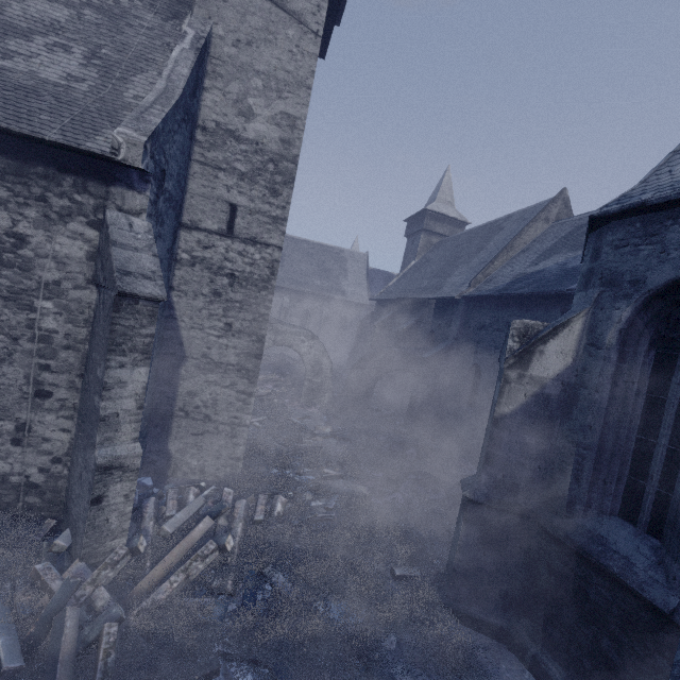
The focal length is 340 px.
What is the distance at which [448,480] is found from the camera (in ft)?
36.6

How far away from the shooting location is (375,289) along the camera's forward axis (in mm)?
39531

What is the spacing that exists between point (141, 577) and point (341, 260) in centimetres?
3670

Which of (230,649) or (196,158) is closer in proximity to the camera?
(230,649)

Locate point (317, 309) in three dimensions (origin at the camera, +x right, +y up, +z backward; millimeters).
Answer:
(-2465, 3267, -36688)

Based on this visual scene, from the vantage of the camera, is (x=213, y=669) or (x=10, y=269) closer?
(x=213, y=669)

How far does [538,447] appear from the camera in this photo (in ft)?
19.5

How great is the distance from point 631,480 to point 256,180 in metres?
9.68

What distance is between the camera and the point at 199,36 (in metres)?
7.67

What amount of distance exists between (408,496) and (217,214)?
9.37 metres

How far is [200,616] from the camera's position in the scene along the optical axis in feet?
16.3

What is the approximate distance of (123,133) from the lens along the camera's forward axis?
549cm

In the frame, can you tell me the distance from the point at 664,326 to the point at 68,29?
12074 millimetres

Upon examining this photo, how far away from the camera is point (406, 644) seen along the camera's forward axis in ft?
18.0

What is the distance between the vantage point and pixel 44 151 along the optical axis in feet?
18.7

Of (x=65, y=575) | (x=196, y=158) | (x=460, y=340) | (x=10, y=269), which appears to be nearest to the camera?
(x=65, y=575)

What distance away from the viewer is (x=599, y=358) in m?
5.38

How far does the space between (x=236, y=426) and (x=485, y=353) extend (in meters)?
10.9

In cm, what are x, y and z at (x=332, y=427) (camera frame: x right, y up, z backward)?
(-35, -389, -1508)

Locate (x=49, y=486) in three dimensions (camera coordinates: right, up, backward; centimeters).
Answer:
(-534, -269, -625)

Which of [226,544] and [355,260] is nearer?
[226,544]

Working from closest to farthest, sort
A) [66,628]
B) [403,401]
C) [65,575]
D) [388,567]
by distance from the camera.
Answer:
[66,628] → [65,575] → [388,567] → [403,401]

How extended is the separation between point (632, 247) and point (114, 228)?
8131 millimetres
